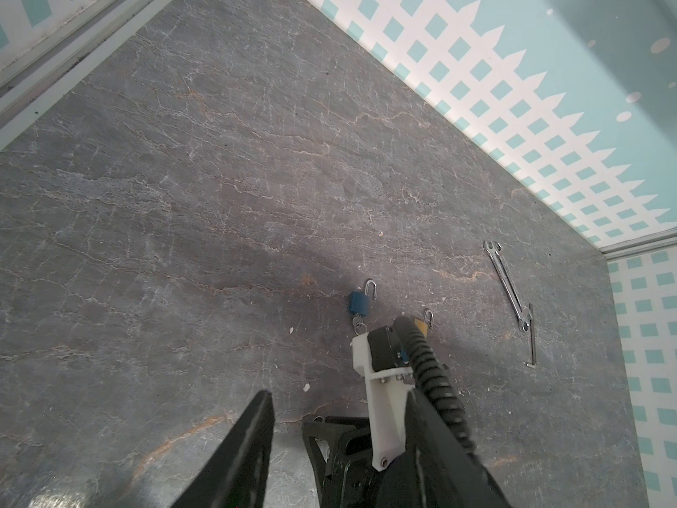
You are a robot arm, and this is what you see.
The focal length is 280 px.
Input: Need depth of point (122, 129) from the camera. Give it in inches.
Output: about 11.7 in
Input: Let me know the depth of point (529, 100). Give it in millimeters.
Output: about 570 mm
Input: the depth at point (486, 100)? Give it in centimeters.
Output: about 59.2 cm
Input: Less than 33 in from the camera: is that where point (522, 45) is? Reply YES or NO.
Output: YES
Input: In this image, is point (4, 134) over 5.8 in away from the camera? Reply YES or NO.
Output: YES
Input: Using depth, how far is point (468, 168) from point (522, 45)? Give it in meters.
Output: about 0.211 m
